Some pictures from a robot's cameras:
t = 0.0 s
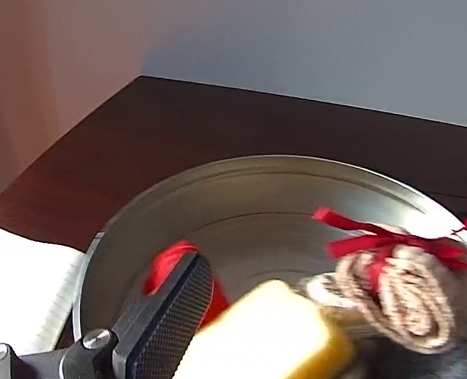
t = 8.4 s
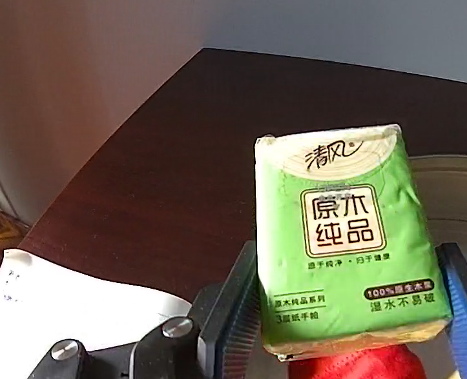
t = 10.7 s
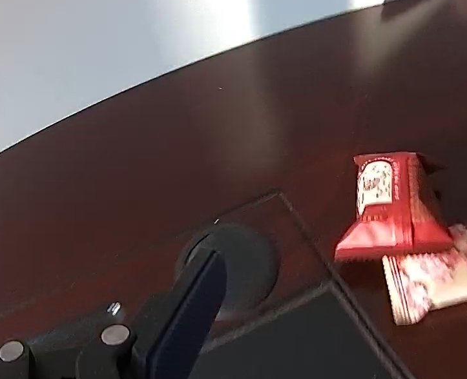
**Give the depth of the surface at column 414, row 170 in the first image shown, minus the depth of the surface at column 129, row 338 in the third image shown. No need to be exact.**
352 millimeters

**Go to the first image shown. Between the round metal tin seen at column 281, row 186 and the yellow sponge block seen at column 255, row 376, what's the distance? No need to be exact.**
approx. 186 millimeters

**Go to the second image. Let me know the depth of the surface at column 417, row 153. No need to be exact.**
approx. 343 millimeters

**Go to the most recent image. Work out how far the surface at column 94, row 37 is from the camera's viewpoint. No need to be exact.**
approx. 326 millimeters

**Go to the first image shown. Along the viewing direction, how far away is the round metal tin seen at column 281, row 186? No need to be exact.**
approx. 337 millimeters

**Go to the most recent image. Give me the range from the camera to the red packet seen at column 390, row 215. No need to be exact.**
approx. 185 millimeters

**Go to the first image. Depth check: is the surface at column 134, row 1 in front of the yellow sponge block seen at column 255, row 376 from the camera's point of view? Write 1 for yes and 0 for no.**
0

